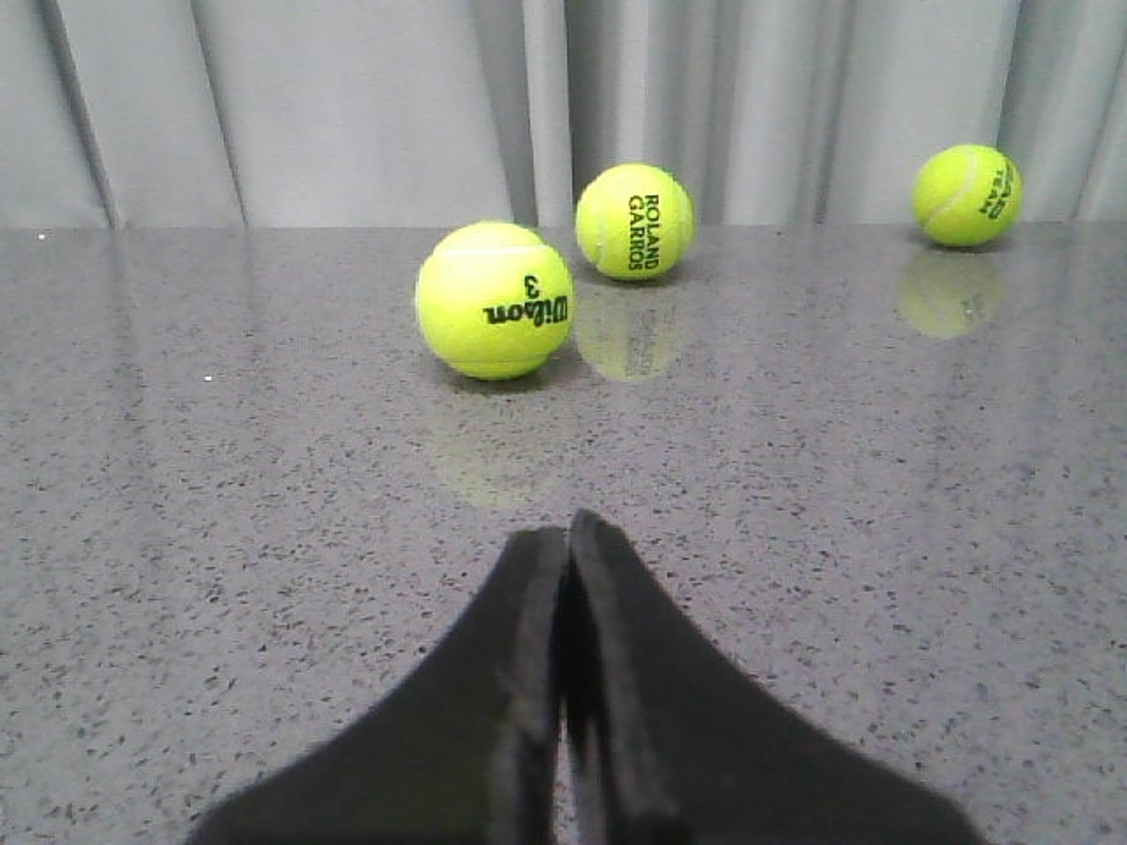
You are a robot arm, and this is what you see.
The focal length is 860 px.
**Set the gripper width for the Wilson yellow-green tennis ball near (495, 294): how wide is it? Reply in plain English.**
I'd put it at 65 mm.

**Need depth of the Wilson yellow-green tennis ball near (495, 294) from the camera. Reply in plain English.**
Roughly 346 mm from the viewpoint.

